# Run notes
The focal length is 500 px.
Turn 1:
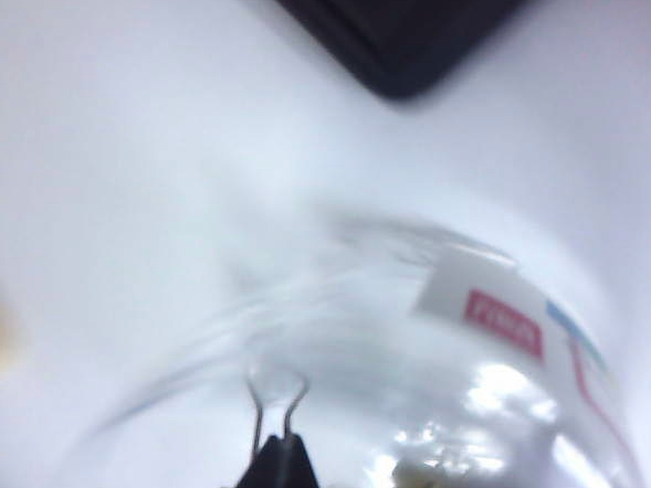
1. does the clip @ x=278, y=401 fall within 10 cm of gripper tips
Yes.
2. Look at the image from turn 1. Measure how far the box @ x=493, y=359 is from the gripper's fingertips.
Approx. 5.4 cm.
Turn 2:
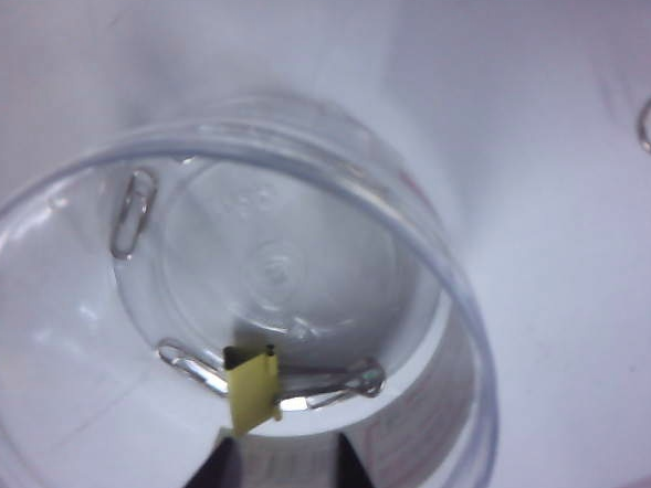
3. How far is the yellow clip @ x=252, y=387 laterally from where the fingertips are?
1.5 cm to the left.
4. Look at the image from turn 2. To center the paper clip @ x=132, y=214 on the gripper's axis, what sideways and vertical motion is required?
4.8 cm to the left / 2.0 cm up.
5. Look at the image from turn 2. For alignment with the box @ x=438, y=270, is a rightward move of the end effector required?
Yes.
